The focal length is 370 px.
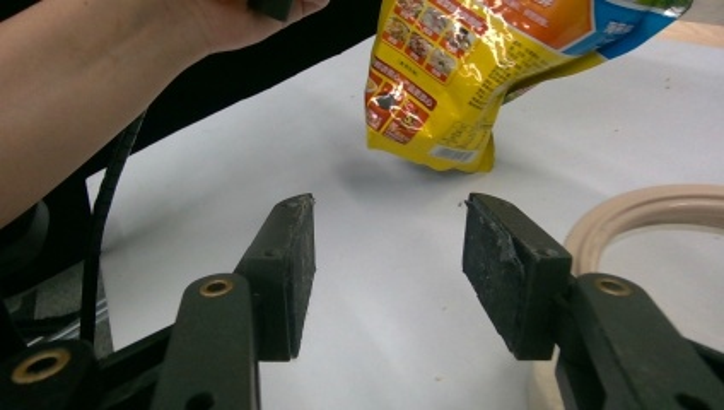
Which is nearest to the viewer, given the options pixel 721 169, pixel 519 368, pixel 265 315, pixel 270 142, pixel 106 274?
pixel 265 315

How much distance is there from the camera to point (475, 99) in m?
0.210

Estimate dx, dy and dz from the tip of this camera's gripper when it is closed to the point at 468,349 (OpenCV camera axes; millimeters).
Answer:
(44, 65, 70)

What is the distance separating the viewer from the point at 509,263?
8.0 cm

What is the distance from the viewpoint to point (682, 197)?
0.109m

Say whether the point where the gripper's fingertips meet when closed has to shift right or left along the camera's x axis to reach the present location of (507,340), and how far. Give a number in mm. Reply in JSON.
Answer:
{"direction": "right", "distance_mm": 23}

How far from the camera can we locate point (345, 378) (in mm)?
186

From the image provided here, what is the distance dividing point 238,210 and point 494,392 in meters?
0.219

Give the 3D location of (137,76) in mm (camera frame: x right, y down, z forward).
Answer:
(-127, -73, 209)

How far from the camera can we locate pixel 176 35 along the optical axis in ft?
0.683

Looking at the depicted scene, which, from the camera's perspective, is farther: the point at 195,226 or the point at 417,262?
the point at 195,226

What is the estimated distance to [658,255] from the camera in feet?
0.639

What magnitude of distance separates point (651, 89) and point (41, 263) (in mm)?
1533

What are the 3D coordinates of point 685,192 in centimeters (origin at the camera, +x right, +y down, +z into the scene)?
(9.7, -0.4, 11.0)

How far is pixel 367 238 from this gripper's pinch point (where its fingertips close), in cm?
13.6

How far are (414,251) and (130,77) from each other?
0.633ft

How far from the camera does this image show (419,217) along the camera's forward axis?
250 millimetres

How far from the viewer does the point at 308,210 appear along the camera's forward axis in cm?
9.9

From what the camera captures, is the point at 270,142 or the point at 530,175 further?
the point at 270,142

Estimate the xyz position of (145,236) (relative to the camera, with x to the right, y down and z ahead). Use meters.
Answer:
(-0.174, 0.026, 0.298)

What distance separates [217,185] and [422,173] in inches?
6.99

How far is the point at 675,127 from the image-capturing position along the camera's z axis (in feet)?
0.848

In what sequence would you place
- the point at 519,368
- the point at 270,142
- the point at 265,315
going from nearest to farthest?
the point at 265,315
the point at 519,368
the point at 270,142

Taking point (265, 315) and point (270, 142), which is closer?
point (265, 315)

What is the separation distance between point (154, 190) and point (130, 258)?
0.258 feet

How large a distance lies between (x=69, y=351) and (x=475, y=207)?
0.088 meters

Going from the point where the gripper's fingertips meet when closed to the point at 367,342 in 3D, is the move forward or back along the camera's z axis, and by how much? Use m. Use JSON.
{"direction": "forward", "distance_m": 0.084}
